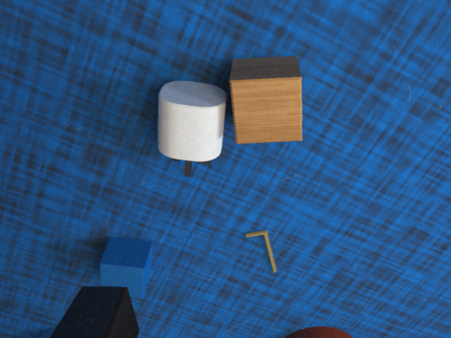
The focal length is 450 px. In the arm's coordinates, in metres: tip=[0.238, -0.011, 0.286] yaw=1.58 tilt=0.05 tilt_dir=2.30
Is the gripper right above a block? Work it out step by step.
Block: pixel (266, 99)
Spot straight below the gripper: (282, 25)
Error right in the image: about -0.011 m
Error up in the image: about -0.034 m
Image right, in the arm's axes = (cos(yaw), sin(yaw)) = (cos(1.58), sin(1.58)) = (-0.009, 1.000)
Image up, in the arm's axes = (-sin(yaw), cos(yaw)) = (-1.000, -0.009)
Move = error right * image right + error up * image up = -0.011 * (-0.009, 1.000) + (-0.034) * (-1.000, -0.009) = (0.034, -0.011) m
Target = tip + move = (0.238, -0.011) + (0.034, -0.011) = (0.272, -0.022) m
Length of the move = sqrt(0.034^2 + (-0.011)^2) = 0.036 m
Lined up (within 0.02 m)? 0.036 >= 0.02, so no
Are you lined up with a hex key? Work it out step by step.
Hex key: pixel (267, 245)
Spot straight below the gripper: (282, 25)
Error right in the image: about -0.013 m
Error up in the image: about -0.185 m
Image right, in the arm's axes = (cos(yaw), sin(yaw)) = (cos(1.58), sin(1.58)) = (-0.009, 1.000)
Image up, in the arm's axes = (-sin(yaw), cos(yaw)) = (-1.000, -0.009)
Move = error right * image right + error up * image up = -0.013 * (-0.009, 1.000) + (-0.185) * (-1.000, -0.009) = (0.185, -0.011) m
Target = tip + move = (0.238, -0.011) + (0.185, -0.011) = (0.423, -0.022) m
Length of the move = sqrt(0.185^2 + (-0.011)^2) = 0.185 m
Lined up (within 0.02 m)? 0.185 >= 0.02, so no
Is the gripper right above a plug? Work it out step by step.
Plug: pixel (190, 121)
Spot straight below the gripper: (282, 25)
Error right in the image: about -0.059 m
Error up in the image: about -0.048 m
Image right, in the arm's axes = (cos(yaw), sin(yaw)) = (cos(1.58), sin(1.58)) = (-0.009, 1.000)
Image up, in the arm's axes = (-sin(yaw), cos(yaw)) = (-1.000, -0.009)
Move = error right * image right + error up * image up = -0.059 * (-0.009, 1.000) + (-0.048) * (-1.000, -0.009) = (0.049, -0.059) m
Target = tip + move = (0.238, -0.011) + (0.049, -0.059) = (0.287, -0.070) m
Length of the move = sqrt(0.049^2 + (-0.059)^2) = 0.077 m
Lined up (within 0.02 m)? 0.077 >= 0.02, so no
